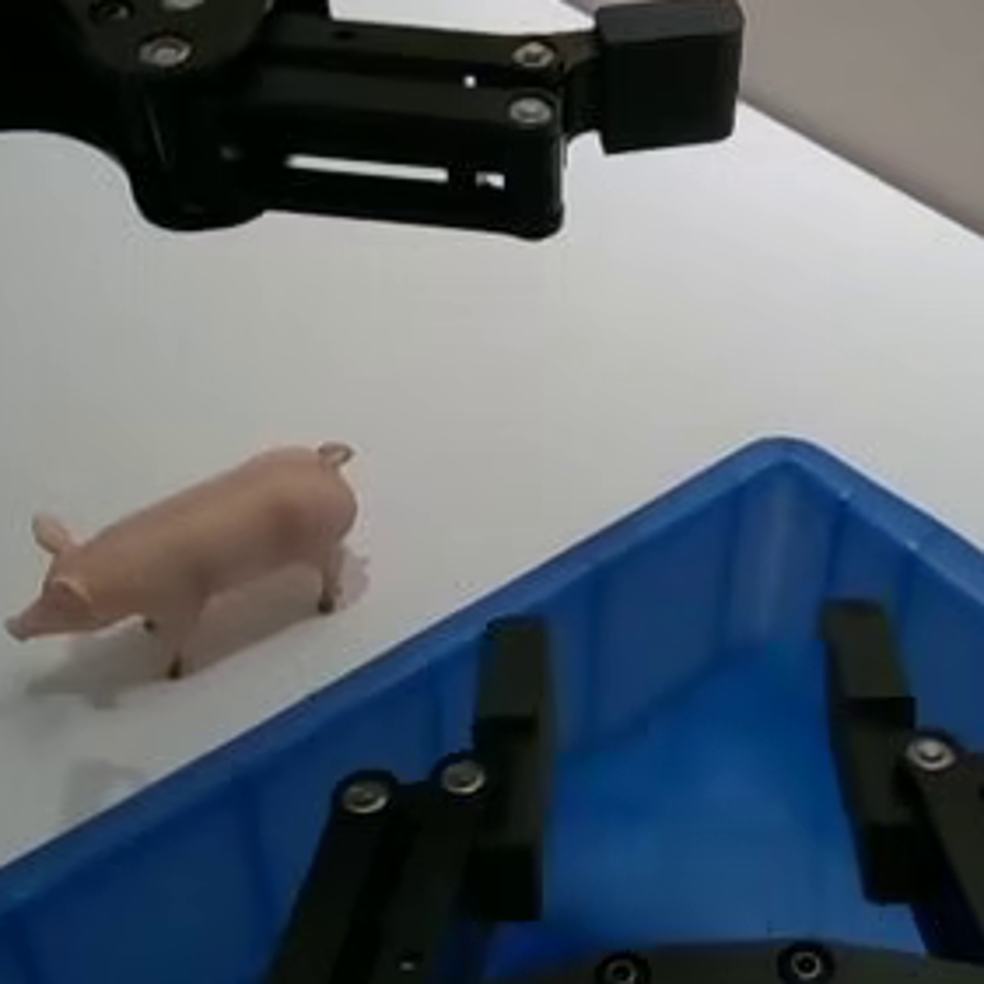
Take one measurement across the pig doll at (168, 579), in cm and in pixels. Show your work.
True size ≈ 9.1 cm
Opposite edges: (7, 626), (357, 525)
Size in pixels = sqrt((357 - 7)^2 + (626 - 525)^2) = 364 px
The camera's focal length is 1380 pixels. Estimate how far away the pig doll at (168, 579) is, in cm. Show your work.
Depth = focal length * true size / size in pixels = 1380 * 9.1 / 364 = 34.5 cm
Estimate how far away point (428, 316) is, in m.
0.514
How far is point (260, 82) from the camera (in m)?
0.159
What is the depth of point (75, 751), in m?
0.353
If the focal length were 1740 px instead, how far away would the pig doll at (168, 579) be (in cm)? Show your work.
Depth = focal length * true size / size in pixels = 1740 * 9.1 / 364 = 43.5 cm
